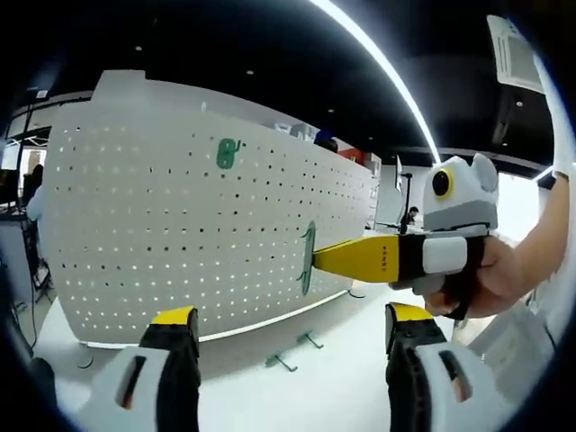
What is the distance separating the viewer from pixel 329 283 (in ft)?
1.541

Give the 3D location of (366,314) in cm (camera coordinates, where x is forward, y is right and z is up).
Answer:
(41.4, 19.5, -24.0)

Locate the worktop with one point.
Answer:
(341, 387)

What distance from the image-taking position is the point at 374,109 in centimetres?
279.2

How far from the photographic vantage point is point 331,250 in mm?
102

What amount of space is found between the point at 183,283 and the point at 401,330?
0.273 meters

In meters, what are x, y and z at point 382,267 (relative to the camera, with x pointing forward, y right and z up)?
(0.092, 0.050, -0.026)

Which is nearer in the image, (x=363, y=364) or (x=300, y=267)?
(x=363, y=364)

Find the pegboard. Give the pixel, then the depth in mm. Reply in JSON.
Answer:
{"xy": [180, 216], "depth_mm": 224}

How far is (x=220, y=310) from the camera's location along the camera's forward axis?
0.284 m

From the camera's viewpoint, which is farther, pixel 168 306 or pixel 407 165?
pixel 407 165

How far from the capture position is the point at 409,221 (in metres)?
3.467

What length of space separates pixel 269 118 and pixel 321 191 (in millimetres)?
3038

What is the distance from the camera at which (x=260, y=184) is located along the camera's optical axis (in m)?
0.295

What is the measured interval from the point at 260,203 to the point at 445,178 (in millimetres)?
256

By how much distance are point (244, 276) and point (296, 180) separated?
0.193 m

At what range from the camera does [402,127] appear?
125.54 inches

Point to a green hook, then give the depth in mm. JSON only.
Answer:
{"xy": [308, 258], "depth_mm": 107}

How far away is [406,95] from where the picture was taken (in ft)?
5.839

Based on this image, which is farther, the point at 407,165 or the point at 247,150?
the point at 407,165
